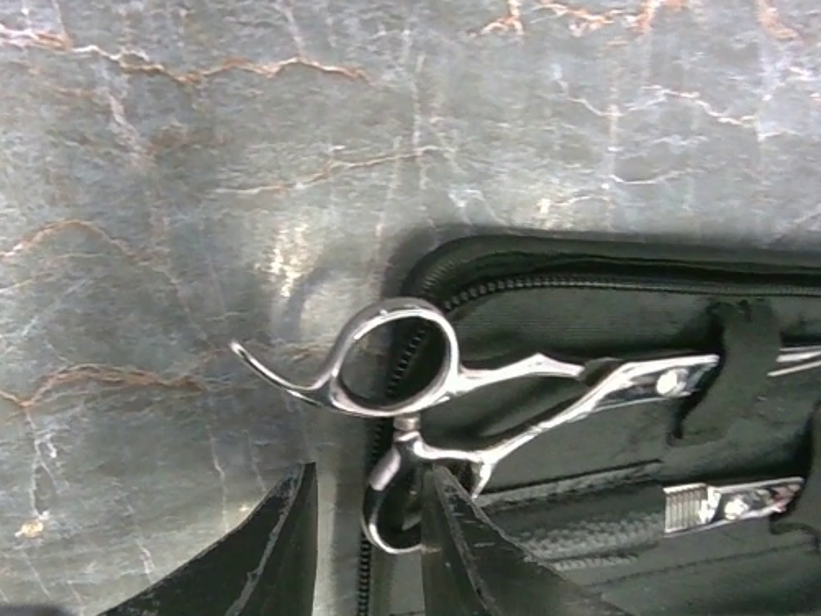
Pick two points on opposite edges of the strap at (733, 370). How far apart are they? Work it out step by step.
Actual size ≈ 3.5 cm
Edges: (712, 439), (755, 301)
Apparent size = √((755 − 712)² + (439 − 301)²) = 145 px
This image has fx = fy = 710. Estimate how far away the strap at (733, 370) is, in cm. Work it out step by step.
Depth = focal length × actual size / apparent size = 710 × 3.5 / 145 = 17.1 cm
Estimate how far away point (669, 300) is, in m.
0.158
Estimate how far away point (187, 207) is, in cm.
12.5
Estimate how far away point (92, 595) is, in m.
0.144
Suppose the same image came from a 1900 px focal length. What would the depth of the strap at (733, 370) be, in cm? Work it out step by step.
Depth = focal length × actual size / apparent size = 1900 × 3.5 / 145 = 45.9 cm
